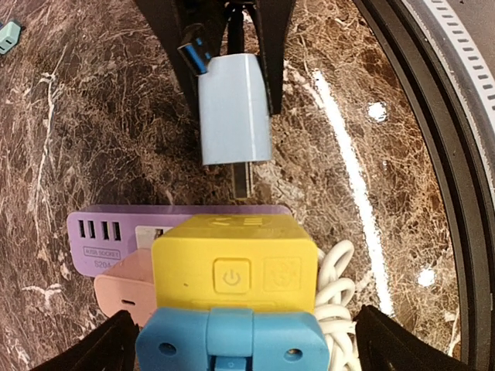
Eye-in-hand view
Input: Which way, rightward or leftward in the camera's view, must the black table rail @ (433, 154) be slid to knock into the darker blue plug @ (230, 340)?
Output: leftward
Input: Adding atmospheric haze in post, where far objects fade toward gray, which of the darker blue plug @ (230, 340) or the black table rail @ (433, 154) would keep more of its original color?
Output: the darker blue plug
Input: Would a gripper starting at the right edge of the image have less or more risk of hitting the black table rail @ (433, 154) than one at the left edge?
Output: more
Input: Suppose a sound pulse were emitted from the camera. Which would it hit sooner, the black table rail @ (433, 154) or the darker blue plug @ (230, 340)?
Output: the darker blue plug
